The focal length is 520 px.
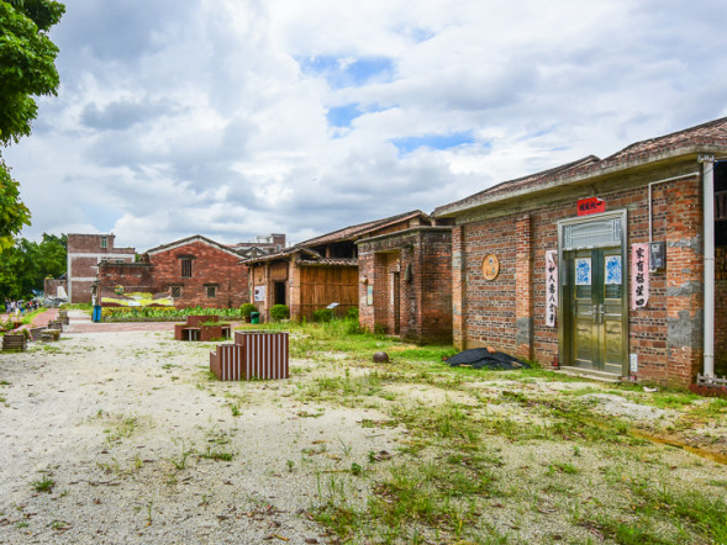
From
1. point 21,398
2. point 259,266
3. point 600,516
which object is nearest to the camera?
point 600,516

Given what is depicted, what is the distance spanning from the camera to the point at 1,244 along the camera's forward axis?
28.1ft

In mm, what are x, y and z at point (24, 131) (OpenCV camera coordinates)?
(-6921, -2885, 9583)

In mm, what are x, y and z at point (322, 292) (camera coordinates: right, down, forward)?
(-1965, 914, 23130)

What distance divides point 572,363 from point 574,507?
689 centimetres

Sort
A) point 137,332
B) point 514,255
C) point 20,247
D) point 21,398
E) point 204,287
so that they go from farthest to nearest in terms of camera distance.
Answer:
point 20,247 → point 204,287 → point 137,332 → point 514,255 → point 21,398

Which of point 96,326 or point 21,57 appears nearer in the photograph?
point 21,57

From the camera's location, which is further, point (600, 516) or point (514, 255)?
point (514, 255)

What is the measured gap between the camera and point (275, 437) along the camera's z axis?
5682 mm

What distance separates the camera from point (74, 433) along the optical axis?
5.57 metres

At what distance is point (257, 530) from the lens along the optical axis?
349cm

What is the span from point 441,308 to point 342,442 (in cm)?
1019

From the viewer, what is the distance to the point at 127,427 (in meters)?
5.87

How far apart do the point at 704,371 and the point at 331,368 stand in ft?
19.5

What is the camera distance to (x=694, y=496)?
14.5 feet

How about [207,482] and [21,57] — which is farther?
[21,57]

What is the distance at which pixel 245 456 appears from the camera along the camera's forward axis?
500 cm

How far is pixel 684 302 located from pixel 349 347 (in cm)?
782

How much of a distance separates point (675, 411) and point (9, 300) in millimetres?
52610

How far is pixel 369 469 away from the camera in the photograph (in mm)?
4767

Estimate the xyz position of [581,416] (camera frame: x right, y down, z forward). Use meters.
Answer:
(2.61, 1.79, 7.09)

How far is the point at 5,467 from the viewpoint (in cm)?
437

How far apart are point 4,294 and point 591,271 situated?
49547mm
